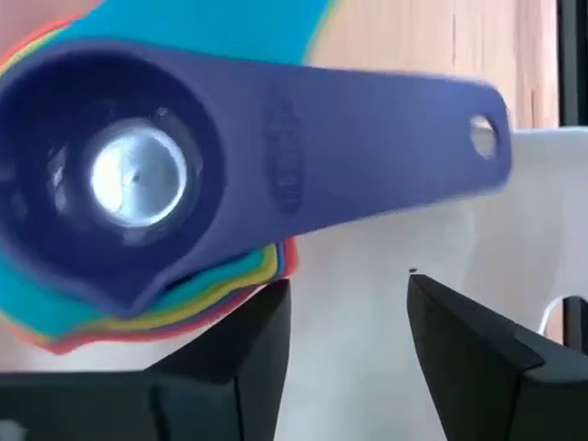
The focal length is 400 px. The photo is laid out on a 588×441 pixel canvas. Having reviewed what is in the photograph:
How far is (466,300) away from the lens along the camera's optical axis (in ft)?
0.281

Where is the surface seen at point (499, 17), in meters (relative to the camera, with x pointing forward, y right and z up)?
(0.206, 0.109, 0.108)

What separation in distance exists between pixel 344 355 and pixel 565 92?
0.182m

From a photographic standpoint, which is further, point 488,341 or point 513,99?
point 513,99

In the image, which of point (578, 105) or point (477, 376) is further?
point (578, 105)

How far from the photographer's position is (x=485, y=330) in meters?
0.070

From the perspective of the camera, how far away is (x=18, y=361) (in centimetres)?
16.9

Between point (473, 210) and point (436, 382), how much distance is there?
13.6 cm

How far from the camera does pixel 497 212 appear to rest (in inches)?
7.58

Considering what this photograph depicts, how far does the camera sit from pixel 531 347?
0.208 feet

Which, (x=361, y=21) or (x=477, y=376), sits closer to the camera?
(x=477, y=376)

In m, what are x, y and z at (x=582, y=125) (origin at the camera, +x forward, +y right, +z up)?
(0.210, 0.158, 0.052)

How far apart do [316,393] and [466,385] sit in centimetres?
12.8

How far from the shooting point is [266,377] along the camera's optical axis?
7.4 cm

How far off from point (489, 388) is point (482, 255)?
0.494ft

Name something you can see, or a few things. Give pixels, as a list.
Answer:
- dark blue handle [406,123]
- measuring cups [125,173]

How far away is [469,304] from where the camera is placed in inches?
3.27

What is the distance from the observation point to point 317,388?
188mm
